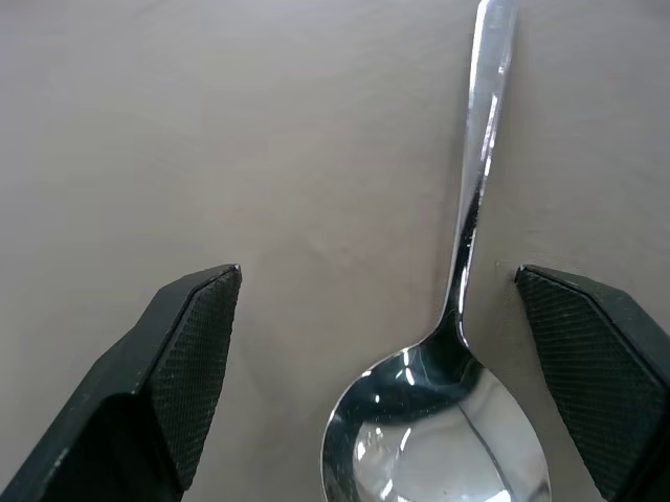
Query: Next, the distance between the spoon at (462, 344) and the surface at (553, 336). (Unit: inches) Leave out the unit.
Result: 0.8
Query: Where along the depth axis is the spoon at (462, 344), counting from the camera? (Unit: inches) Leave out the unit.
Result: 3.8
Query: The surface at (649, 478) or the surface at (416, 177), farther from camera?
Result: surface at (416, 177)
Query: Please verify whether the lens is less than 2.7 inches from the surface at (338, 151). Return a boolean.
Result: False
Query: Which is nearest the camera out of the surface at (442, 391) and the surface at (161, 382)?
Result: surface at (161, 382)
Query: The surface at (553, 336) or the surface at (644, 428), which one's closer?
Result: surface at (644, 428)
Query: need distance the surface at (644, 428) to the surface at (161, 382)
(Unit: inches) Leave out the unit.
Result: 2.8
